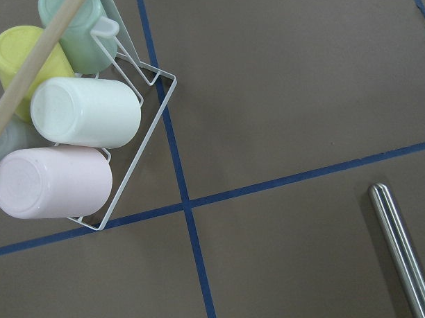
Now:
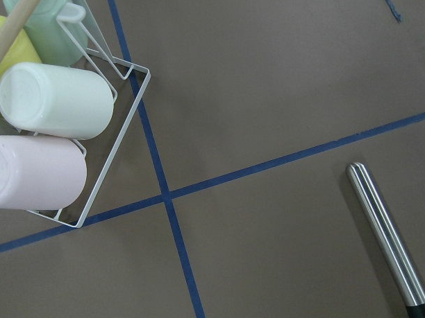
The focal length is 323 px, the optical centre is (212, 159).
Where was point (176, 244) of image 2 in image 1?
[193, 252]
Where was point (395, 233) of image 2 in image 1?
[413, 257]
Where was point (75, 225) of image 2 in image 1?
[97, 228]
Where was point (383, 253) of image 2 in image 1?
[399, 277]
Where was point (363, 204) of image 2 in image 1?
[383, 225]
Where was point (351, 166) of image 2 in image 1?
[373, 187]
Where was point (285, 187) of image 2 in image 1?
[304, 203]
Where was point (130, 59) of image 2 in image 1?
[157, 64]
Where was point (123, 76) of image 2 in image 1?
[150, 82]
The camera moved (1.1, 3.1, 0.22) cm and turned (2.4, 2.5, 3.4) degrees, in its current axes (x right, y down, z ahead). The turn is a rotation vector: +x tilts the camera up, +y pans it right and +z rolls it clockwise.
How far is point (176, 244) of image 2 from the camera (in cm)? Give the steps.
Match in image 1: (193, 252)
Lens distortion: small
Without the rotation = (193, 252) rotated by (-2.4, -2.5, -3.4) degrees = (185, 269)
Shift in y = 269 - 244 = 25 px
Pixels from centre = 269 - 159 = 110 px
Depth = (focal length * move down - pixels from centre * move ahead) / shift = (323 * 3.1 - 110 * 0.22) / 25 = (1001.3 - 24.2) / 25 = 977.1 / 25 = 39.1 cm
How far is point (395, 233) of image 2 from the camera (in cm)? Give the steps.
Match in image 1: (413, 257)
Lens distortion: small
Without the rotation = (413, 257) rotated by (-2.4, -2.5, -3.4) degrees = (402, 258)
Shift in y = 258 - 233 = 25 px
Pixels from centre = 258 - 159 = 99 px
Depth = (focal length * move down - pixels from centre * move ahead) / shift = (323 * 3.1 - 99 * 0.22) / 25 = (1001.3 - 21.78) / 25 = 979.52 / 25 = 39.2 cm
